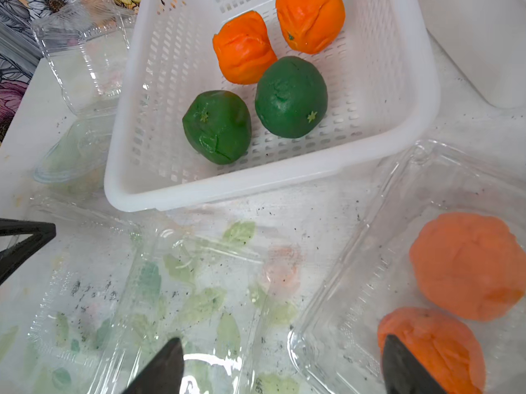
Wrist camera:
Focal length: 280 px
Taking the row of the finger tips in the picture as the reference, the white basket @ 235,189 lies above it.
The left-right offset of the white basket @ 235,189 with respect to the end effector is 3.3 centimetres to the left.
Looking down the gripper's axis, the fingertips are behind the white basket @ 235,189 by 10.9 centimetres.
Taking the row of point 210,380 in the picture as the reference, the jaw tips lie above it.
